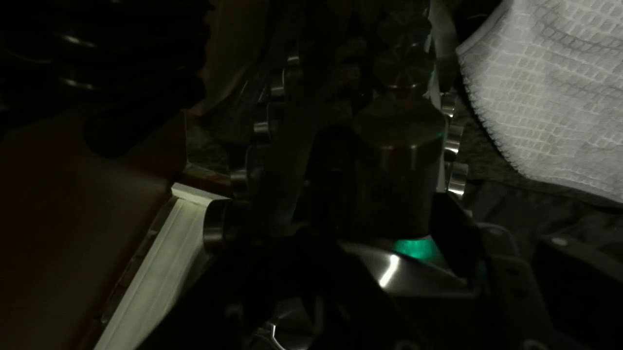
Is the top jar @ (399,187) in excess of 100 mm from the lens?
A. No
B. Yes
B.

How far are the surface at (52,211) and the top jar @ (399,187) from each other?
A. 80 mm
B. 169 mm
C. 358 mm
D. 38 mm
C.

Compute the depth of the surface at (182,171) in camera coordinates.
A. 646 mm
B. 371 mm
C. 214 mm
A.

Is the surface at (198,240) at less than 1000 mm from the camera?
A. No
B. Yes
B.

